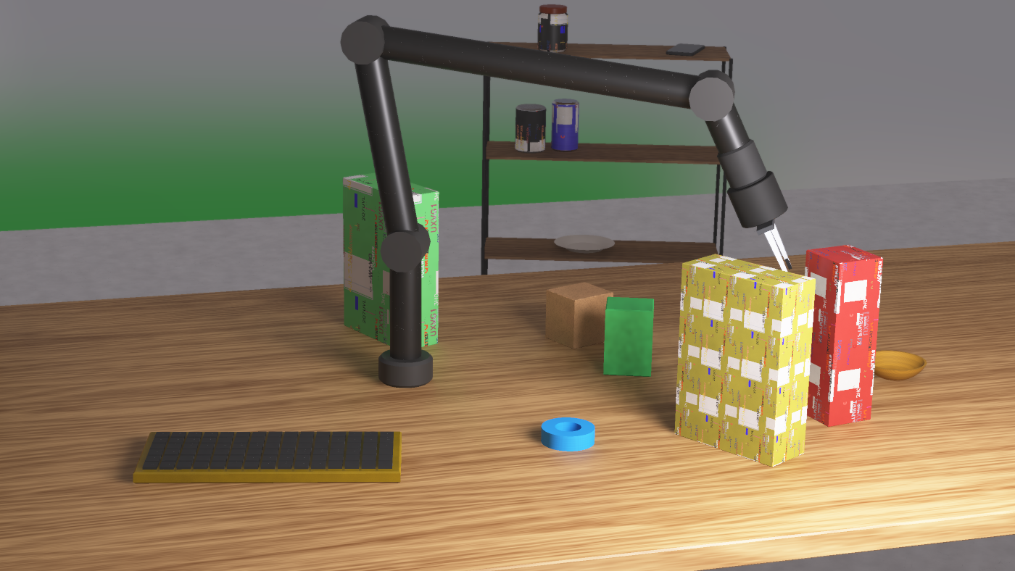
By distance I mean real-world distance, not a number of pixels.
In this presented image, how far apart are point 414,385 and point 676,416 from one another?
1.194ft

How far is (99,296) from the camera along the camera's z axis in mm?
5737

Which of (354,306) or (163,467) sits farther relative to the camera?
(354,306)

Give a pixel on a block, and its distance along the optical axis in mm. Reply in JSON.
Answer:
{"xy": [628, 336], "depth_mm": 2373}

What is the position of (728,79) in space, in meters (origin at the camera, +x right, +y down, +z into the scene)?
(0.274, -0.255, 2.200)

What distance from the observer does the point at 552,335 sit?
2.53 metres

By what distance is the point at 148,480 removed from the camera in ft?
6.57

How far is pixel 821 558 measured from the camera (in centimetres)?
390.9

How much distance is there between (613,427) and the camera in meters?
2.20

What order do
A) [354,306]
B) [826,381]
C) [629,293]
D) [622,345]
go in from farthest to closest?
[629,293]
[354,306]
[622,345]
[826,381]

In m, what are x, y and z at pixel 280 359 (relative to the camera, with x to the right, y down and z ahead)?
(-0.311, 0.102, 2.432)

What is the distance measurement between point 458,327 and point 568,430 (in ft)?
1.50

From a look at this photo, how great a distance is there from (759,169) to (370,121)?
49.2 cm

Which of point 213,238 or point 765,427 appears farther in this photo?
point 213,238

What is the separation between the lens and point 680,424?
217.3 centimetres

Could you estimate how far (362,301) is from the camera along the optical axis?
2.54m

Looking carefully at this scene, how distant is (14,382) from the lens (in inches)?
91.60

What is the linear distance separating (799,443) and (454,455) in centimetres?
41.0
